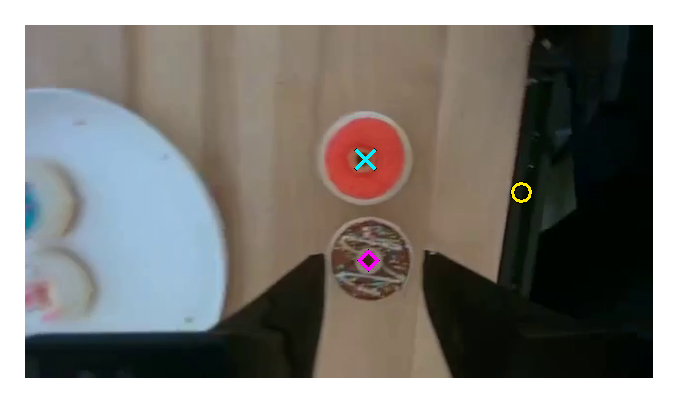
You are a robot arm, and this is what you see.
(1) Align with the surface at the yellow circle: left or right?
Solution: Right
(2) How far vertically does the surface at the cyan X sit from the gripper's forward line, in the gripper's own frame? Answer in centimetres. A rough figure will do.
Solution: Up: 2 cm
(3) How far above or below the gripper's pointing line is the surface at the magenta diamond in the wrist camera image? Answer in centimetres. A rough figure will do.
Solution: Down: 4 cm
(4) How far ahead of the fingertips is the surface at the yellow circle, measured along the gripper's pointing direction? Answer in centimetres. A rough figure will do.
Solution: 8 cm
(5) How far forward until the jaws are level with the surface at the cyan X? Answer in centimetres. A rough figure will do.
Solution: 7 cm
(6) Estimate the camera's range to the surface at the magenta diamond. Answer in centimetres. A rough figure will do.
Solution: 18 cm
